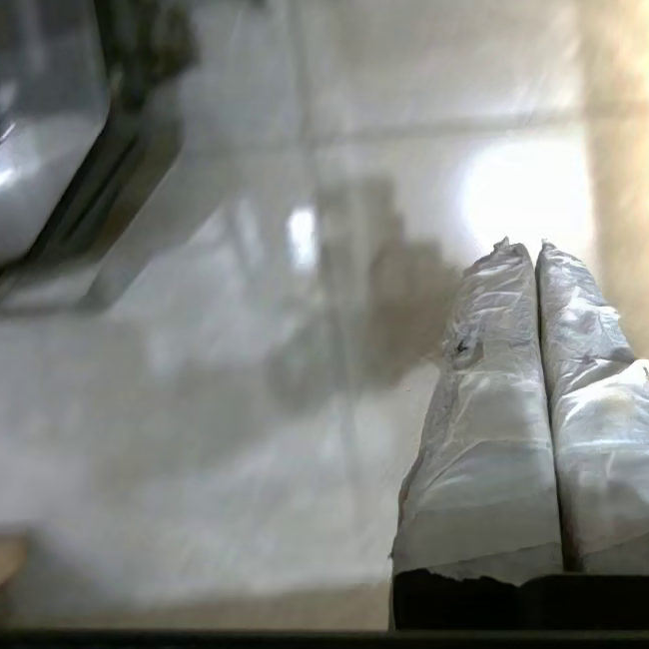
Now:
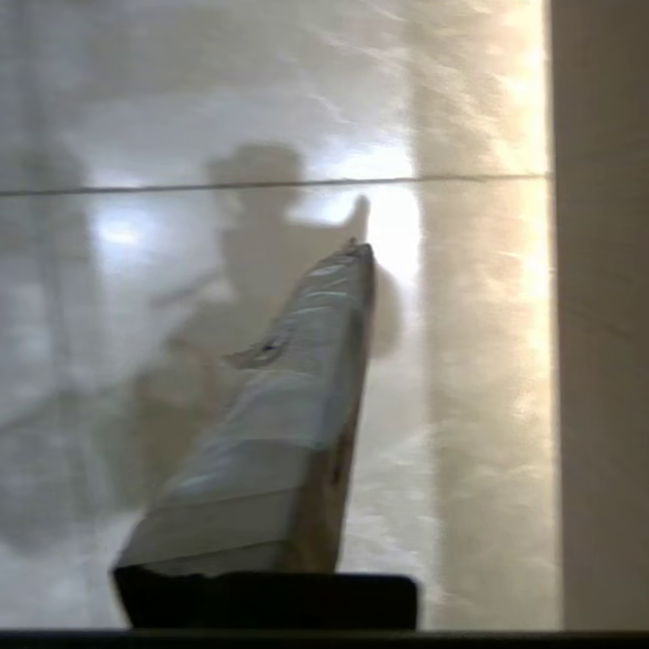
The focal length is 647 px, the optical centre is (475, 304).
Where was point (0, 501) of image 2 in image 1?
[285, 375]
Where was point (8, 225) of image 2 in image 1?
[288, 168]
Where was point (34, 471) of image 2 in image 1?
[307, 353]
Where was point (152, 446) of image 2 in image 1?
[388, 334]
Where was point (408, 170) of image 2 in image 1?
[578, 105]
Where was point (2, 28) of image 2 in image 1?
[283, 24]
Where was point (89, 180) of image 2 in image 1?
[342, 132]
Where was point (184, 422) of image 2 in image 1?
[411, 316]
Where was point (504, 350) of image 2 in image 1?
out of view
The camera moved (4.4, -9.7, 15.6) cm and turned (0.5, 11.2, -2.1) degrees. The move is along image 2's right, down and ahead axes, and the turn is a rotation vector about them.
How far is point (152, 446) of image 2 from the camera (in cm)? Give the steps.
In image 1: (388, 334)
Lens distortion: small
Corrected for the turn = (388, 334) rotated by (-0.5, -11.2, 2.1) degrees = (253, 335)
Parallax in y = 335 - 446 = -111 px
Pixels from centre = 335 - 304 = 31 px
Depth = (focal length * move down - pixels from centre * move ahead) / parallax = (647 * (-9.7) - 31 * 15.6) / (-111) = (-6275.9 - 483.6) / (-111) = -6759.5 / (-111) = 60.9 cm
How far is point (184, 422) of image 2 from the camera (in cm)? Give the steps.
In image 1: (411, 316)
Lens distortion: small
Corrected for the turn = (411, 316) rotated by (-0.5, -11.2, 2.1) degrees = (279, 317)
Parallax in y = 317 - 422 = -105 px
Pixels from centre = 317 - 304 = 13 px
Depth = (focal length * move down - pixels from centre * move ahead) / parallax = (647 * (-9.7) - 13 * 15.6) / (-105) = (-6275.9 - 202.8) / (-105) = -6478.7 / (-105) = 61.7 cm
